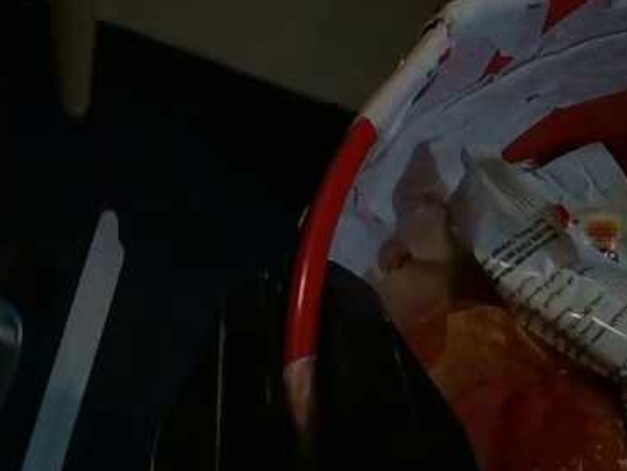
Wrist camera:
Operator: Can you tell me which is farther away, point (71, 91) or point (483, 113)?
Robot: point (71, 91)
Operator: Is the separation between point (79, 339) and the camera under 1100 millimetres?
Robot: yes
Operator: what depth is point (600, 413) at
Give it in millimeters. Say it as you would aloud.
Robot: one hundred forty-two millimetres
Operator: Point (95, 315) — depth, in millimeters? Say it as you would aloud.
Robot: six hundred thirty millimetres
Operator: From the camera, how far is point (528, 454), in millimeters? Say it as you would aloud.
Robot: one hundred thirty-seven millimetres
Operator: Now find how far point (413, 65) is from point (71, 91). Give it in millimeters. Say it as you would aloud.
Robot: five hundred sixty-one millimetres
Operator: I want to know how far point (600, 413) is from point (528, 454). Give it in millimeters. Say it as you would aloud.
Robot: seventeen millimetres
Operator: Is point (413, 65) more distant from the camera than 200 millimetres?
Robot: no
